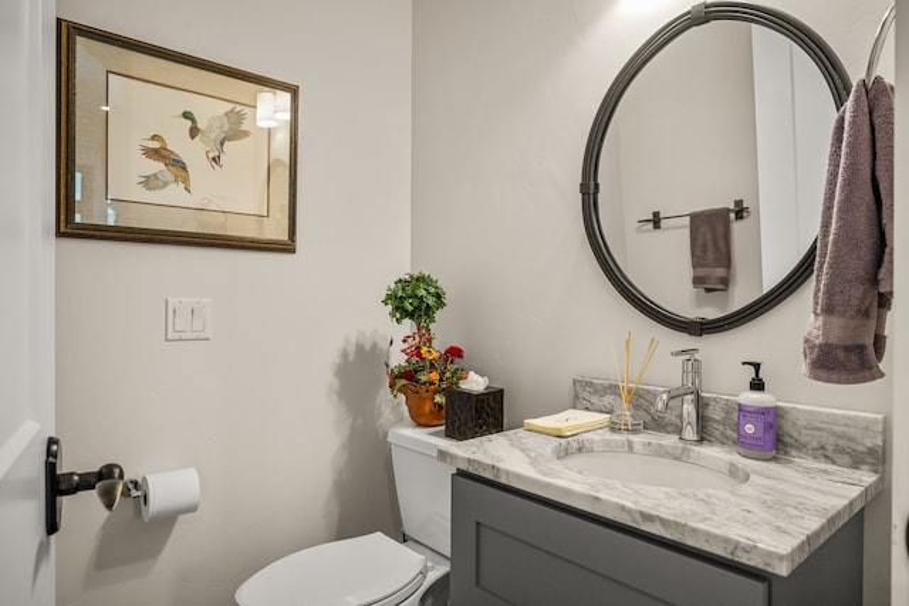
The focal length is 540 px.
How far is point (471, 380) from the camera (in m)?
1.471
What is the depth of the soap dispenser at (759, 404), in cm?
105.3
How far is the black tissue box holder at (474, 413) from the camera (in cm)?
143.5
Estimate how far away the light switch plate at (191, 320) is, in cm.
148.3
